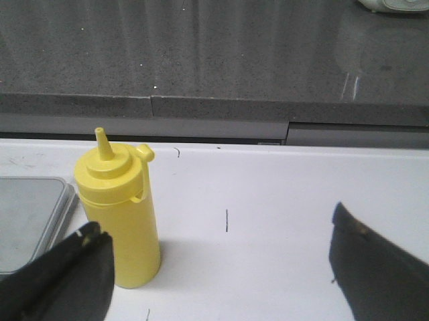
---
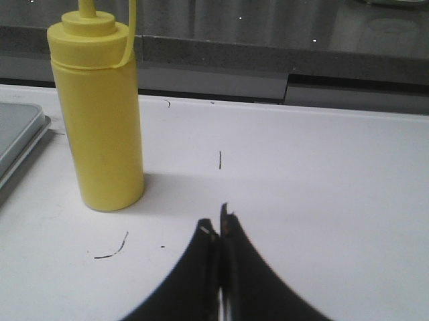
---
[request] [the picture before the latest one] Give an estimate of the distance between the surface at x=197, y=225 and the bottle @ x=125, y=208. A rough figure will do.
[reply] Approx. 17 centimeters.
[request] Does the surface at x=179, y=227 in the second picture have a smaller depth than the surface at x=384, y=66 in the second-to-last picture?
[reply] Yes.
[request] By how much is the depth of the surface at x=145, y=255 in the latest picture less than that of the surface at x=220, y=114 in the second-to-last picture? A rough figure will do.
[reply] 25 centimeters.
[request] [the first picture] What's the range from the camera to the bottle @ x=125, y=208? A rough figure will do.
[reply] Approx. 28 centimeters.
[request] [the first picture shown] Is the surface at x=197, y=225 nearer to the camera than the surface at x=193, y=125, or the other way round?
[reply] The surface at x=197, y=225.
